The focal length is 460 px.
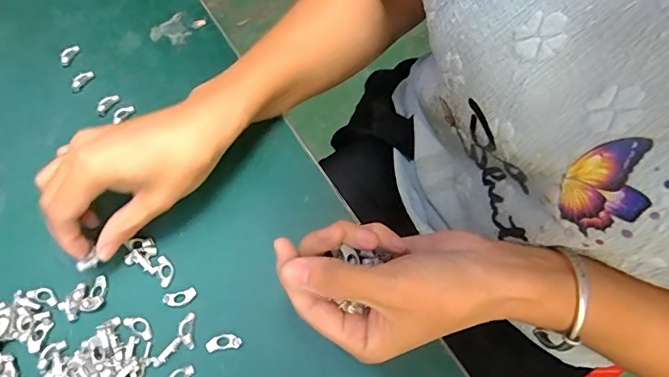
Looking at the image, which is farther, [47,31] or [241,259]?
[47,31]

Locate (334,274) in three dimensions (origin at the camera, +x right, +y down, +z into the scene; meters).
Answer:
(0.000, 0.040, 0.215)

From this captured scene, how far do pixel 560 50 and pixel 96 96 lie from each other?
0.333m

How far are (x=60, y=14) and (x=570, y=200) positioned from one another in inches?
17.10

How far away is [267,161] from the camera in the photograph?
0.342 m

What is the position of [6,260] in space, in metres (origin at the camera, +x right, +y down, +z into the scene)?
(-0.227, 0.050, 0.317)

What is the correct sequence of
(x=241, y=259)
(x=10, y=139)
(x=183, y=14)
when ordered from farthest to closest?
(x=183, y=14) > (x=10, y=139) > (x=241, y=259)

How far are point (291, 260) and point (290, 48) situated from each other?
17.1 cm

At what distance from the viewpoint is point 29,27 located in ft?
1.326

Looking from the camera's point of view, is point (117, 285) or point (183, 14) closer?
point (117, 285)

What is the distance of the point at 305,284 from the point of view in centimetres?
22.0

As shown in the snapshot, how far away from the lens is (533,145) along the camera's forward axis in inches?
9.25

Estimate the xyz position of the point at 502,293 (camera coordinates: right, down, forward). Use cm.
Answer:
(8.2, 5.1, 22.3)

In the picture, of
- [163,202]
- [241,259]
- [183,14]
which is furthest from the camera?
[183,14]

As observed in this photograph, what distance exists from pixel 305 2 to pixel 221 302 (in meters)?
0.237

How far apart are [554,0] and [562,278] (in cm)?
14.2

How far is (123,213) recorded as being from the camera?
28.1cm

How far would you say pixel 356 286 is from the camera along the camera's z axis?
0.213m

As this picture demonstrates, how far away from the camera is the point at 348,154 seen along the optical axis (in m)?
0.490

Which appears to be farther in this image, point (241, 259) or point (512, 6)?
point (241, 259)

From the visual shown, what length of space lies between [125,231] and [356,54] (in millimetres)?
218

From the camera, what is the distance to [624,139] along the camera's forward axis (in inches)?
8.10

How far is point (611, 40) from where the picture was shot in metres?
0.204
